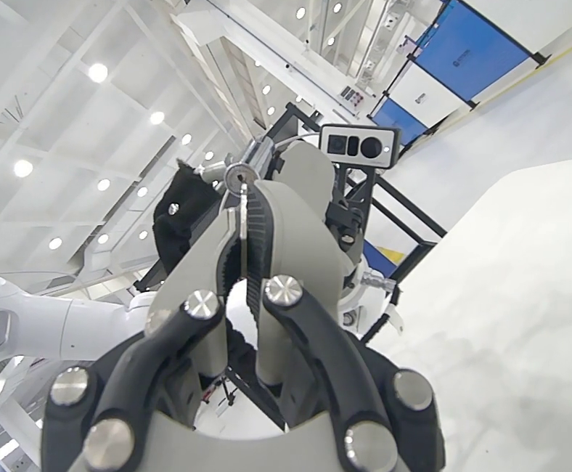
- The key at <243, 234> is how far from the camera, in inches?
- 5 inches.
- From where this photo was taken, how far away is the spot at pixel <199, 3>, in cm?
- 357 centimetres.
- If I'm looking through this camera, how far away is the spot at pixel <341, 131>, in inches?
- 12 inches.
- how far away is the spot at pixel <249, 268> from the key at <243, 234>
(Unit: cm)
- 1 centimetre.
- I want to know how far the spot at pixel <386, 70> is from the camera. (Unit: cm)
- 567 centimetres.
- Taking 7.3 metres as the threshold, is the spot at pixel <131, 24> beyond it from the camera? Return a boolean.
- False
